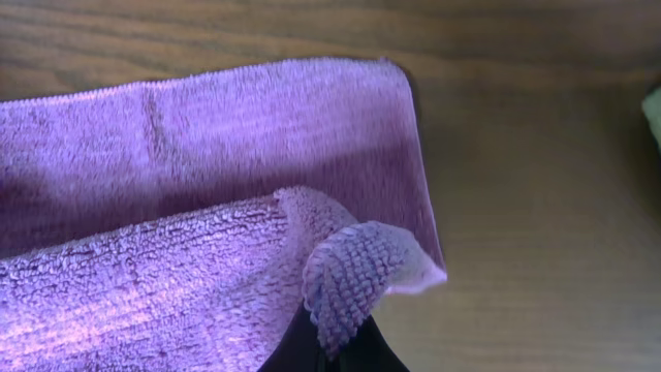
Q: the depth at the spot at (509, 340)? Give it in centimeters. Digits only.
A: 17.7
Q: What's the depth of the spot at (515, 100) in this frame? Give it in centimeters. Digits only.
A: 18.9
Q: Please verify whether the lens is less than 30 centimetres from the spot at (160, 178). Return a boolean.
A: True
